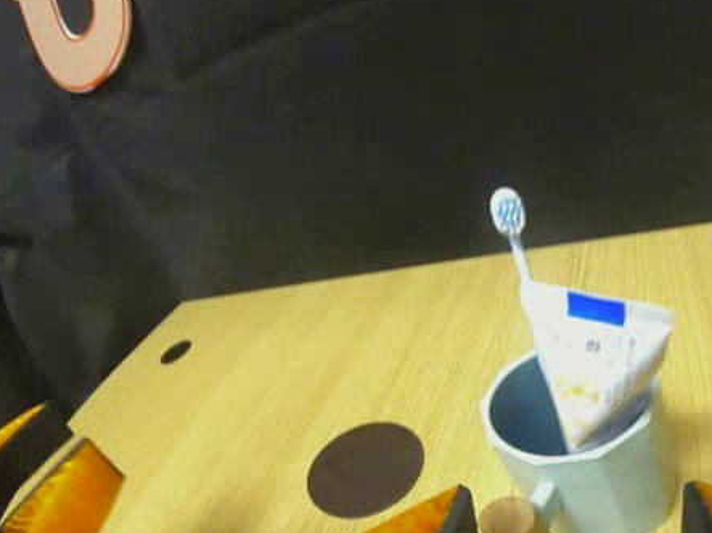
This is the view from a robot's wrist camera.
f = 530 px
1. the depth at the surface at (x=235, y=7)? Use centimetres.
44.1 cm
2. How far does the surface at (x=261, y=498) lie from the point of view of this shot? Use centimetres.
35.3 cm
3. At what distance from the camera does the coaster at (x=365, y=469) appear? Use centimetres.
33.2 cm
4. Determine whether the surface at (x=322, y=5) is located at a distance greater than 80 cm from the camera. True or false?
false
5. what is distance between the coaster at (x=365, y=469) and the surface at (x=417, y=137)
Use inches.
13.1 in
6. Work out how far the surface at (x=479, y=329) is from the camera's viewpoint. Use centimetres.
42.3 cm
